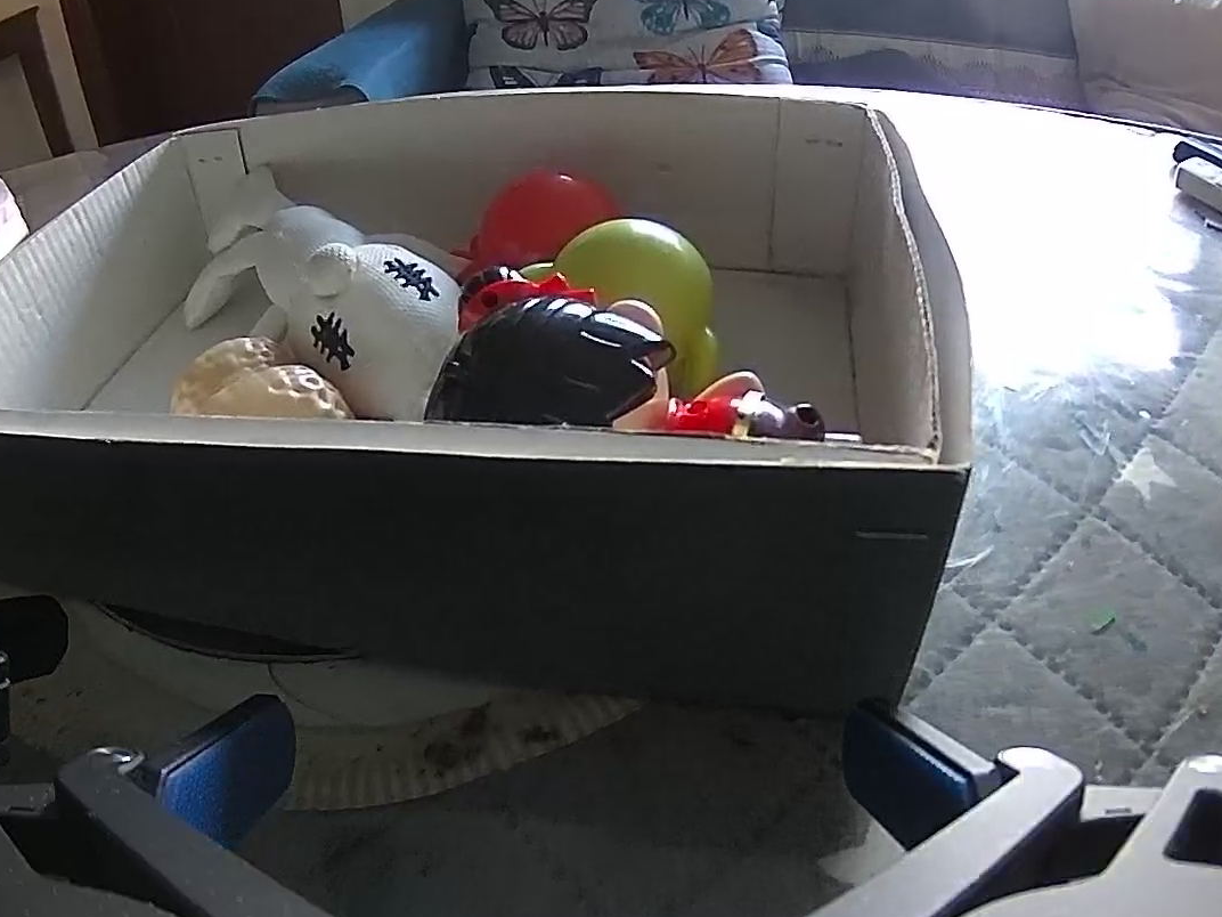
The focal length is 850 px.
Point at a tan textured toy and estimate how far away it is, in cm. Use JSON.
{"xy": [254, 394], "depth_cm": 20.4}
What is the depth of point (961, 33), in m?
1.477
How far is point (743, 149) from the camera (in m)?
0.273
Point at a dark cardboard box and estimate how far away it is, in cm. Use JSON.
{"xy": [412, 556], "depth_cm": 15.8}
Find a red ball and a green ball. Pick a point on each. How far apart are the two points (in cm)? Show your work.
Red ball: pixel (547, 210), depth ≈ 25.8 cm
Green ball: pixel (644, 275), depth ≈ 21.7 cm
Offset in the image plane ≈ 4.2 cm
Depth offset = 25.8 - 21.7 = 4.1 cm
Straight-line distance = sqrt(offset in the image plane^2 + depth offset^2) = sqrt(4.2^2 + 4.1^2) = 5.9 cm
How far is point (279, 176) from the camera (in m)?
0.315
